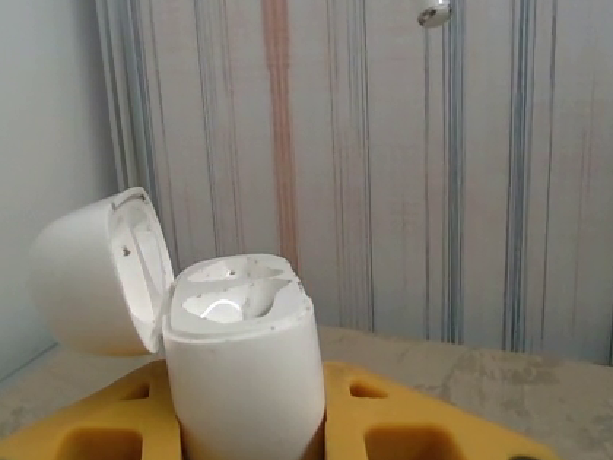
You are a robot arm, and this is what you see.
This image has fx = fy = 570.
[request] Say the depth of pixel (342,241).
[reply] It's 800 millimeters away.
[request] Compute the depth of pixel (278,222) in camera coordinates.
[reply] 825 millimeters, roughly.
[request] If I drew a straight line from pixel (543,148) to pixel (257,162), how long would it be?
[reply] About 366 millimeters, straight-line.
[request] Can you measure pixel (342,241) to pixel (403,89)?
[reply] I get 221 millimeters.
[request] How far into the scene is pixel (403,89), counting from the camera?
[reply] Roughly 712 millimeters.
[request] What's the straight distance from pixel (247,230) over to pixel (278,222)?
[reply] Around 52 millimeters.
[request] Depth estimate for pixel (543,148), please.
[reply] About 680 millimeters from the camera.
